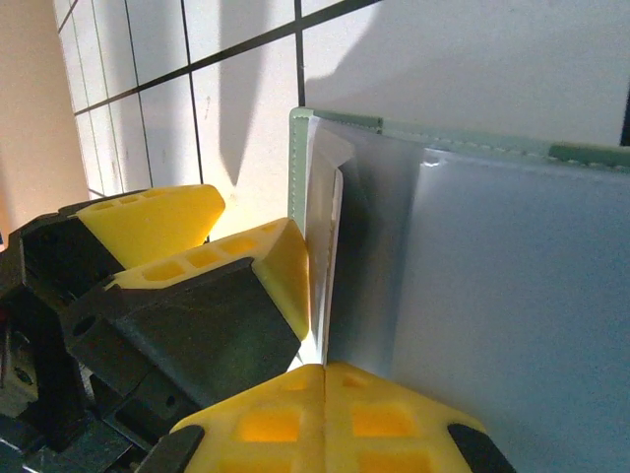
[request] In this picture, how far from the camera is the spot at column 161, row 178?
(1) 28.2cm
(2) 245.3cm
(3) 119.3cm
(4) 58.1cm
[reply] (1) 28.2cm
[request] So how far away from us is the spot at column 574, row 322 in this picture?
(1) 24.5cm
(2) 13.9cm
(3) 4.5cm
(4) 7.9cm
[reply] (4) 7.9cm
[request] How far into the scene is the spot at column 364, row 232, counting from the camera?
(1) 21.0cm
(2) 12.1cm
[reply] (2) 12.1cm
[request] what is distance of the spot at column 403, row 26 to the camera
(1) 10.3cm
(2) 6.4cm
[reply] (1) 10.3cm
